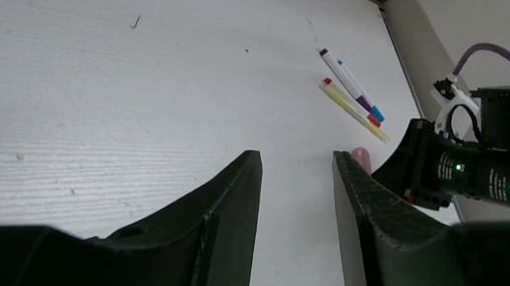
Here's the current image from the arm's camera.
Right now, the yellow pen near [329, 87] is 41.4cm from the gripper tips.
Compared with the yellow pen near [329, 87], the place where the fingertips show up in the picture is lower.
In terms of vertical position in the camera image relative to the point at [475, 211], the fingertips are further up.
